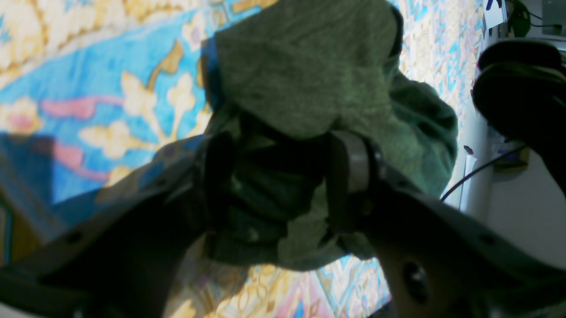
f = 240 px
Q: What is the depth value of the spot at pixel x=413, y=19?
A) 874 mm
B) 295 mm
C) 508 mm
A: B) 295 mm
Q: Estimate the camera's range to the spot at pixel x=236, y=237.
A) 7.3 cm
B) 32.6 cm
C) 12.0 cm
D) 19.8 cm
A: C) 12.0 cm
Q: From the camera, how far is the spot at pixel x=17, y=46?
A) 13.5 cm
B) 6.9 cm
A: B) 6.9 cm
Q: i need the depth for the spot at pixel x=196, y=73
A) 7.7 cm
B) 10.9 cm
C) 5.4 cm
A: B) 10.9 cm
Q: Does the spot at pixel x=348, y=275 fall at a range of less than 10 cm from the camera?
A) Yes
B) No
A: B) No
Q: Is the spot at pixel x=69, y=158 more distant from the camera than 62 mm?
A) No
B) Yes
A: B) Yes
